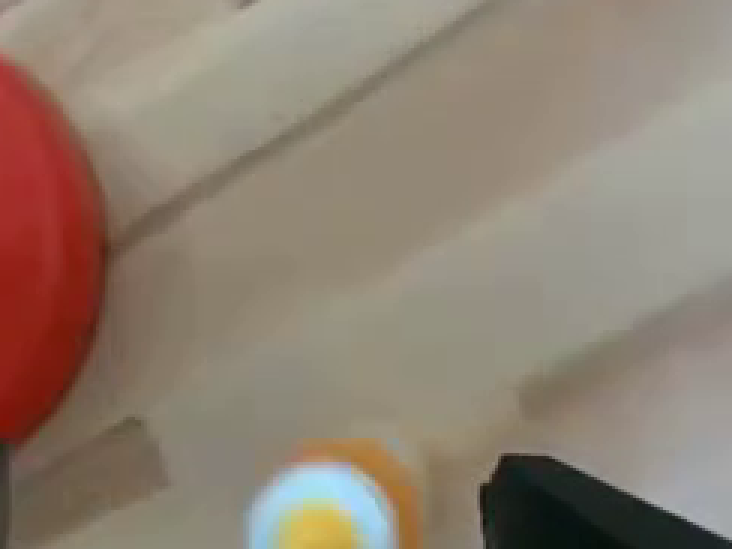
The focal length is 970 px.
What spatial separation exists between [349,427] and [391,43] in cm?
12.1

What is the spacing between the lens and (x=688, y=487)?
0.963ft

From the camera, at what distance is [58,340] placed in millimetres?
287

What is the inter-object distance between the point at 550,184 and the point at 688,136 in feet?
0.133

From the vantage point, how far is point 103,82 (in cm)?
31.8

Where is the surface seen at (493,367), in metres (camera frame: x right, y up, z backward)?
(0.036, -0.028, -0.300)

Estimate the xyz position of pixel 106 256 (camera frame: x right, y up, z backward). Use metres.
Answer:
(-0.085, 0.006, -0.309)

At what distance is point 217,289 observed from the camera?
1.005ft

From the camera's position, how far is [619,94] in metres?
0.311

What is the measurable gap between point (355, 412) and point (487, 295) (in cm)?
5.3

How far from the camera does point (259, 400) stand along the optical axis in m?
0.301

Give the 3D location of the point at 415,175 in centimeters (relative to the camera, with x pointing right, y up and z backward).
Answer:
(1.3, 3.0, -31.0)

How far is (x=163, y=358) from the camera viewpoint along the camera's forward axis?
0.997 ft

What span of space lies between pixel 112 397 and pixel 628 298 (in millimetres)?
158

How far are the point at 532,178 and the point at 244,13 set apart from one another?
0.105 meters

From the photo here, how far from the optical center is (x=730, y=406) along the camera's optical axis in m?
0.297

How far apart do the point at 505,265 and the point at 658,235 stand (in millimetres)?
43

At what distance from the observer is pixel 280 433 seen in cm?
29.9
